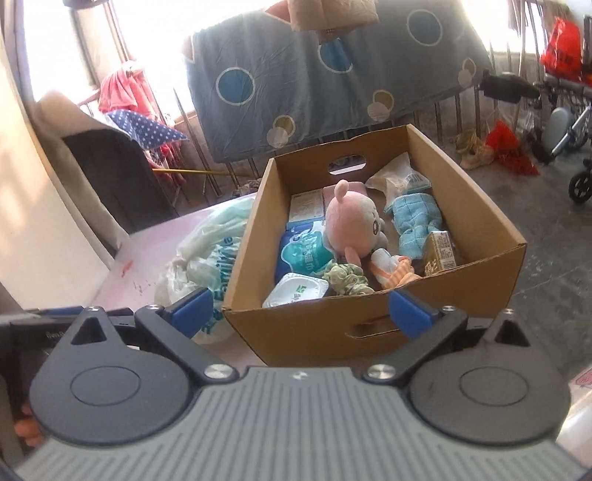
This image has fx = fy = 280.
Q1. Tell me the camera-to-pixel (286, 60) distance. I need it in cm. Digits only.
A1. 124

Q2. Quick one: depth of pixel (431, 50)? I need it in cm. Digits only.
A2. 112

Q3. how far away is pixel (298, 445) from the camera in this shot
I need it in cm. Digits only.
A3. 4

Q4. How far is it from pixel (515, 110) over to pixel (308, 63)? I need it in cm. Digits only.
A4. 120

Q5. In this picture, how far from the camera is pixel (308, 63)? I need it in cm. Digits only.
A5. 124

